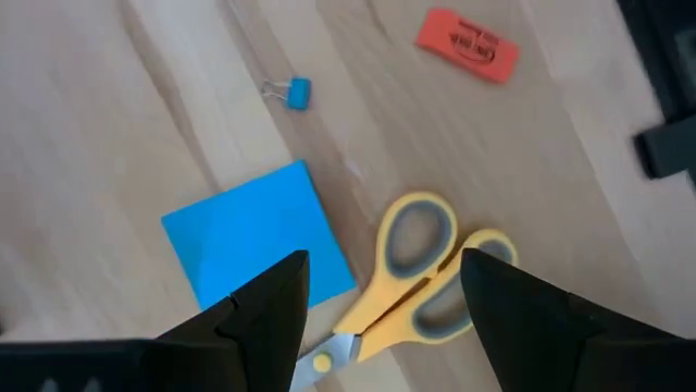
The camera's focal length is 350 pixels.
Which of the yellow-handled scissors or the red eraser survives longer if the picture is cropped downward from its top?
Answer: The yellow-handled scissors.
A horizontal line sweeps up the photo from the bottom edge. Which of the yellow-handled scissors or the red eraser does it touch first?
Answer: The yellow-handled scissors.
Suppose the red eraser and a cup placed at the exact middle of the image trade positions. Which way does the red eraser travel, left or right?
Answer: Left.
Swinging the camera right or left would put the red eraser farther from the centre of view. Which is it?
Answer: Left.
